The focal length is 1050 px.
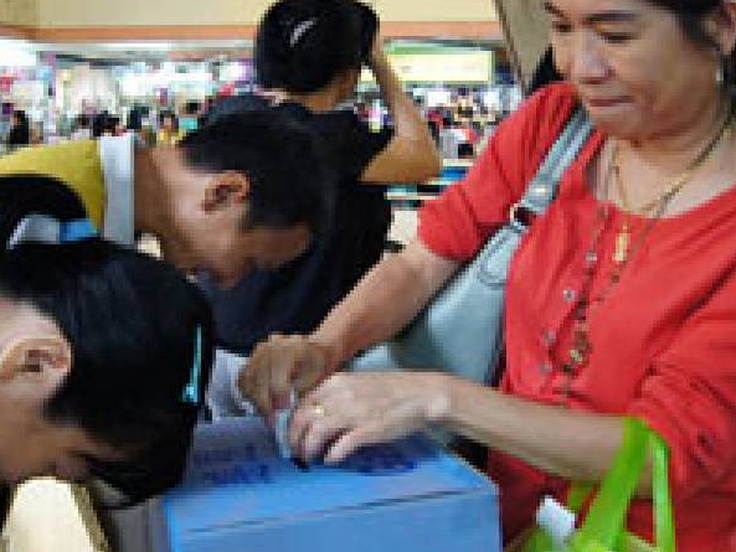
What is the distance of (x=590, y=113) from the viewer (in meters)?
1.11

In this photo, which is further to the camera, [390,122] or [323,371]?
[390,122]

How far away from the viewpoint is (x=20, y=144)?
10451 mm

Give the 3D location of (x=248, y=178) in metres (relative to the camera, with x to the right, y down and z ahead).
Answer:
(-0.19, -0.16, 1.71)

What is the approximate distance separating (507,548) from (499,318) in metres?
0.29

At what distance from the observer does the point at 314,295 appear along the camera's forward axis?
6.75 ft

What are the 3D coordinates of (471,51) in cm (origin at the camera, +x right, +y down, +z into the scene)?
(114, -249, 1175)

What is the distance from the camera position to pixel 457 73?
457 inches

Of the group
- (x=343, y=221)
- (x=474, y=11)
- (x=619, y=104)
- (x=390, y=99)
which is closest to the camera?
(x=619, y=104)

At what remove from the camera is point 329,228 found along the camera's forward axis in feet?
6.58

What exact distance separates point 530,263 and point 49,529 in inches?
57.6

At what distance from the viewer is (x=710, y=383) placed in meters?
0.97

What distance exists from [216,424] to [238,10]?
1087 centimetres

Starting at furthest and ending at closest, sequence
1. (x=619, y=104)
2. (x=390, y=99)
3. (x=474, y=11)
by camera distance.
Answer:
(x=474, y=11) → (x=390, y=99) → (x=619, y=104)

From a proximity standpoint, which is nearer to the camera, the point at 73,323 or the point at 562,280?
the point at 73,323

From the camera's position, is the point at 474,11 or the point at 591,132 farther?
the point at 474,11

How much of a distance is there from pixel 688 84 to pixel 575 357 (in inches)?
11.6

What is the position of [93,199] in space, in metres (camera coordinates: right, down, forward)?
(-0.42, -0.12, 1.58)

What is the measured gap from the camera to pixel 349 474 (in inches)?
37.1

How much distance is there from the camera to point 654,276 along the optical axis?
1048 mm

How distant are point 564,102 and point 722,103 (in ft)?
0.65

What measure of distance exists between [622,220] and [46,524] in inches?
62.3

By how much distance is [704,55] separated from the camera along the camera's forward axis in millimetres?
1051
